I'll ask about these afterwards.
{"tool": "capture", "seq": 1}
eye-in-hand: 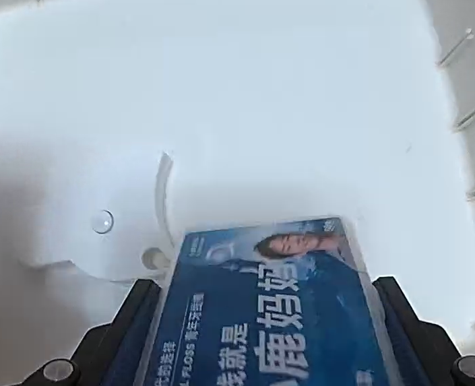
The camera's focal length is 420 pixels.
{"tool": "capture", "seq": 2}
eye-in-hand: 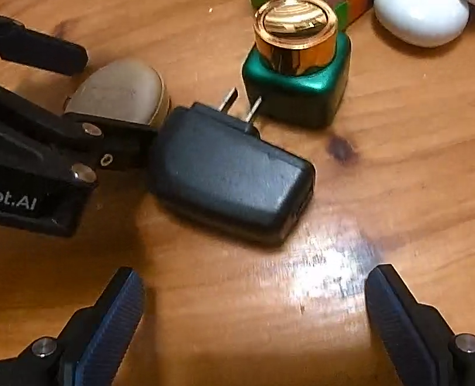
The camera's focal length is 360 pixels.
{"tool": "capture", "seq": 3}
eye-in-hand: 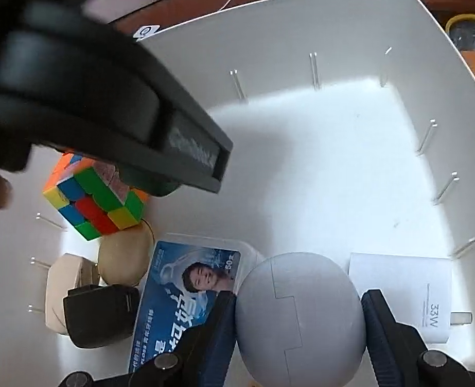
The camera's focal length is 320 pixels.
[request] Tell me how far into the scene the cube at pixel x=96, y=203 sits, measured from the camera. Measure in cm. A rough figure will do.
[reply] 18
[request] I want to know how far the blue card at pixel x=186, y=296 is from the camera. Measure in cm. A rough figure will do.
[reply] 13
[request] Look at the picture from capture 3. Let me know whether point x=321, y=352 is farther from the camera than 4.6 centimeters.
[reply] Yep.
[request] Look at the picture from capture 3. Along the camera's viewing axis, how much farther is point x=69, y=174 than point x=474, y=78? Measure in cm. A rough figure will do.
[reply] 7
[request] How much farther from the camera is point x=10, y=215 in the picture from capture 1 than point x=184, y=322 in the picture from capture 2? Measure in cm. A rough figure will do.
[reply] 7
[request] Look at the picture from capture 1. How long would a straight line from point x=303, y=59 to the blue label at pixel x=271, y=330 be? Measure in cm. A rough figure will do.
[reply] 15
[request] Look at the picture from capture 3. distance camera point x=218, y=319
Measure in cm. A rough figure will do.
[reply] 9
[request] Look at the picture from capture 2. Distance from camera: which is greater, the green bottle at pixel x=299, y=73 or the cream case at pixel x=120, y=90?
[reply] cream case
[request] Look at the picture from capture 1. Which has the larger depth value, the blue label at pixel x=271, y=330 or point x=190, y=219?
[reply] point x=190, y=219
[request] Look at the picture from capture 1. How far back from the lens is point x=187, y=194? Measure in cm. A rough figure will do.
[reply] 18
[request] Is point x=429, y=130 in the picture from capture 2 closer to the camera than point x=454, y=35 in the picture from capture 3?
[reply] Yep.
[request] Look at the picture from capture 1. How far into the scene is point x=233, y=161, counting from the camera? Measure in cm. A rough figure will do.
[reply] 19
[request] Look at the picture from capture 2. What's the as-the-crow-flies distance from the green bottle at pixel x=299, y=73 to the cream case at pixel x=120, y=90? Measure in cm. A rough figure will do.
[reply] 7
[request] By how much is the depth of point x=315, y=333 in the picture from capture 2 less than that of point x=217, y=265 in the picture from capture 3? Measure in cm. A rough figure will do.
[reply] 2
